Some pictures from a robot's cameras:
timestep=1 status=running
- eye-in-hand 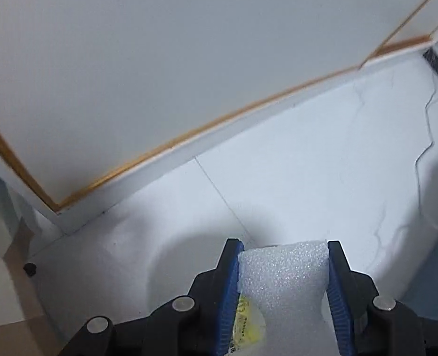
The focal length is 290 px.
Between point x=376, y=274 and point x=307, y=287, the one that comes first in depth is point x=307, y=287.
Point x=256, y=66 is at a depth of fifteen inches.
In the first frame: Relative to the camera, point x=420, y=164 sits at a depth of thirty inches.
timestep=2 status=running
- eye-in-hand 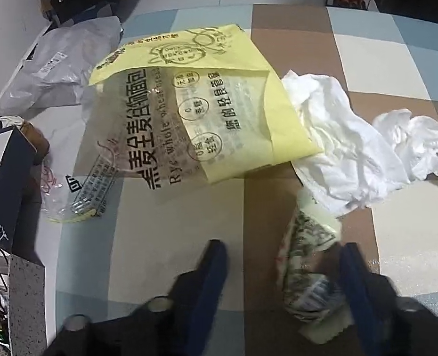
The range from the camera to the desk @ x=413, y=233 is five inches.
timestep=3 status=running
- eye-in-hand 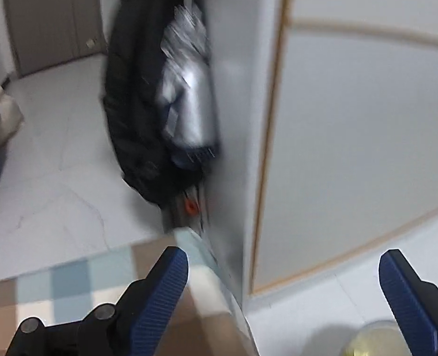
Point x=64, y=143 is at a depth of forty-nine inches.
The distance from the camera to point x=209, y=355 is eleven inches.
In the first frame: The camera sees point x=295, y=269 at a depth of four inches.
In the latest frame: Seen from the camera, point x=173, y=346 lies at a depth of eleven inches.
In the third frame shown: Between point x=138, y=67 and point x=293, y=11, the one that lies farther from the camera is point x=138, y=67.
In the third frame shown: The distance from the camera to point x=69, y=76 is seventy-one inches.
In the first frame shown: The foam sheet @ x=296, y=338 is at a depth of four inches.
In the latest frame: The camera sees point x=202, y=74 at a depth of fifteen inches.
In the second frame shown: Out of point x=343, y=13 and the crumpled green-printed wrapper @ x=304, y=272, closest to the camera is the crumpled green-printed wrapper @ x=304, y=272.
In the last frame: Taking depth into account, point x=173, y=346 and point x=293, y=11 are fourteen inches apart.
